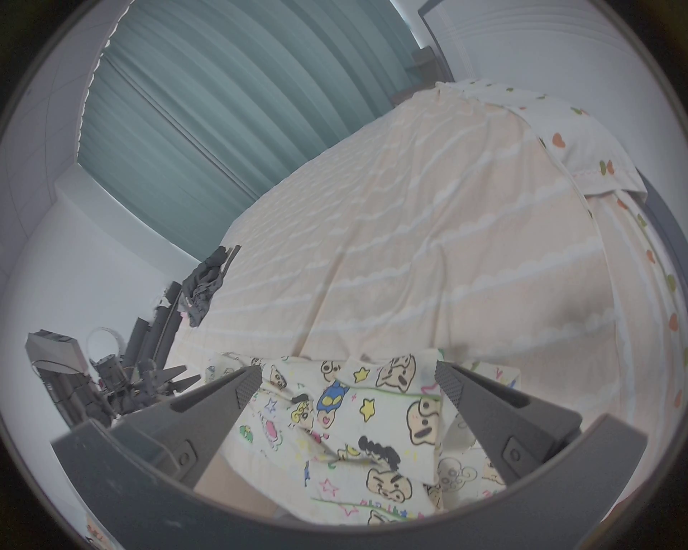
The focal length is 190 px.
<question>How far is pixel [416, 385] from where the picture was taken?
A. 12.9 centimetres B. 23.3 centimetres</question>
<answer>A</answer>
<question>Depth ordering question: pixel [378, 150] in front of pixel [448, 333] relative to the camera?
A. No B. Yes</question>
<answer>A</answer>
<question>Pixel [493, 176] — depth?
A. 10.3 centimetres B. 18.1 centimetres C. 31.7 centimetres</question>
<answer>B</answer>
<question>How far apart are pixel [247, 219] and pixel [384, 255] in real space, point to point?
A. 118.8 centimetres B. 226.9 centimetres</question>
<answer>A</answer>
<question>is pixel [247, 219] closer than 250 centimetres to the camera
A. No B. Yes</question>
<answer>B</answer>
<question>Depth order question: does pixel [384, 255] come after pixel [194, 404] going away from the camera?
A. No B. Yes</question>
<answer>B</answer>
